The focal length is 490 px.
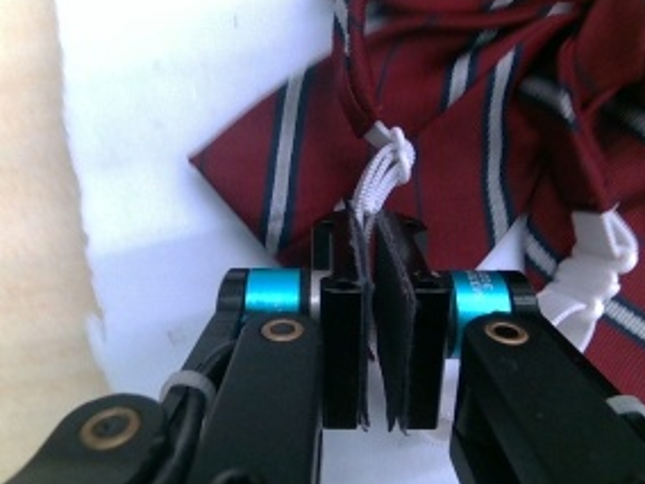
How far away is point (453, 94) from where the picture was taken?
130mm

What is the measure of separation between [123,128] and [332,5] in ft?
0.222

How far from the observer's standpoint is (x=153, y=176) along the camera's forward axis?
0.448 ft

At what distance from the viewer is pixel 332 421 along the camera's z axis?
86mm

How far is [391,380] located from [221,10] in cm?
11.0

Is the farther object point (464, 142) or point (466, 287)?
point (464, 142)

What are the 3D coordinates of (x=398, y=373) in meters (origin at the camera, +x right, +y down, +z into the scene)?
(0.013, 0.022, 0.084)

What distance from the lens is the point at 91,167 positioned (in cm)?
13.7

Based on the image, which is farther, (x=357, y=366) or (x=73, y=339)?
(x=73, y=339)

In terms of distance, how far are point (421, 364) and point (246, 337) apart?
30 millimetres

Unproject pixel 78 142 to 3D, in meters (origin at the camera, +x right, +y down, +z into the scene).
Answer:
(-0.069, -0.028, 0.138)

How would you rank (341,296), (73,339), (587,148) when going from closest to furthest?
(341,296) → (587,148) → (73,339)

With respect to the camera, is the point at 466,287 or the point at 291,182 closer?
the point at 466,287

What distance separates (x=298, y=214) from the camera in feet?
0.416

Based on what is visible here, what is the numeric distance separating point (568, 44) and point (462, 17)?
2.8cm

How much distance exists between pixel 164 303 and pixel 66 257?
3.7 cm

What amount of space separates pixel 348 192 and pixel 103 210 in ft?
0.230

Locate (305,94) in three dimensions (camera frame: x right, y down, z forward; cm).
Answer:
(-0.5, -4.0, 13.2)

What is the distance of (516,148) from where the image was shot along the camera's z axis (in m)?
0.132

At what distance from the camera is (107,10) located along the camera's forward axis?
0.136 meters

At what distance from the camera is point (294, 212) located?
0.129m

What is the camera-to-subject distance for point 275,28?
13.6 cm

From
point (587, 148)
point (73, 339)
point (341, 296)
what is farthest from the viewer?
point (73, 339)
